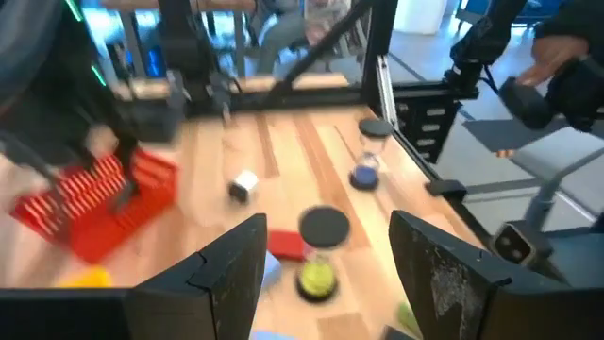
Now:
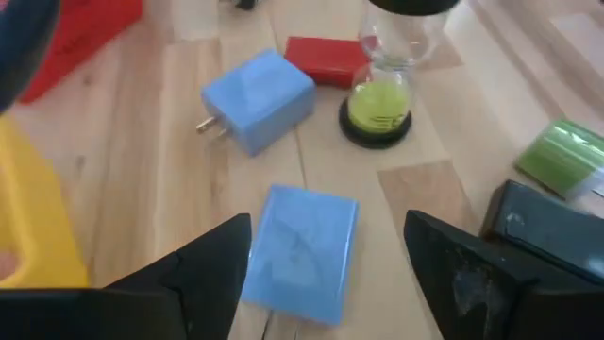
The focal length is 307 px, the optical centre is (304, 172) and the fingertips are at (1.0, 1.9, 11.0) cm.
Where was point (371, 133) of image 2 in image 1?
[313, 295]
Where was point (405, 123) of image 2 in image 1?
[334, 287]
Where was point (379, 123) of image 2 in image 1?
[318, 289]
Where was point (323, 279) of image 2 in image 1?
out of view
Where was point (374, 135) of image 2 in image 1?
[315, 296]
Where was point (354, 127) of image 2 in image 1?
[304, 291]
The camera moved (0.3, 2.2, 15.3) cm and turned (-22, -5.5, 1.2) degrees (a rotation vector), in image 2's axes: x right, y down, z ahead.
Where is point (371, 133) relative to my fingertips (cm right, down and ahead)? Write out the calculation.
Same point in image 1: (313, 295)
Lens distortion: small
Without the rotation = (313, 295) rotated by (22, 5.5, -1.2) degrees = (343, 171)
Disparity in y = 171 - 133 = 38 px
Pixels from centre = 171 - 172 = -1 px
Depth = (focal length * move down - pixels from centre * move ahead) / disparity = (307 * 2.2 - (-1) * 15.3) / 38 = (675.4 - (-15.3)) / 38 = 690.7 / 38 = 18.2 cm
Right of the camera = (x - centre x) * depth / focal length = (371 - 304) * 18.2 / 307 = 4.0 cm
Down from the camera = (y - centre y) * depth / focal length = (133 - 172) * 18.2 / 307 = -2.3 cm
From the fingertips = (right, down, depth) - fingertips = (4.0, -2.3, 18.2) - (1.0, 1.9, 11.0) = (3.0, -4.2, 7.2) cm
Would the fingertips close on that exact spot? no
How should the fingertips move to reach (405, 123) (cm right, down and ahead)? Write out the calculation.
Same point in image 1: (334, 287)
Lens distortion: small
Without the rotation = (334, 287) rotated by (22, 5.5, -1.2) degrees = (363, 164)
Disparity in x = 363 - 405 = -42 px
Pixels from centre = 363 - 304 = 59 px
Depth = (focal length * move right - pixels from centre * move ahead) / disparity = (307 * 0.3 - 59 * 15.3) / (-42) = (92.1 - 902.7) / (-42) = -810.6 / (-42) = 19.3 cm
Right of the camera = (x - centre x) * depth / focal length = (405 - 304) * 19.3 / 307 = 6.3 cm
Down from the camera = (y - centre y) * depth / focal length = (123 - 172) * 19.3 / 307 = -3.1 cm
From the fingertips = (right, down, depth) - fingertips = (6.3, -3.1, 19.3) - (1.0, 1.9, 11.0) = (5.3, -5.0, 8.3) cm
Would the fingertips close on that exact spot? no
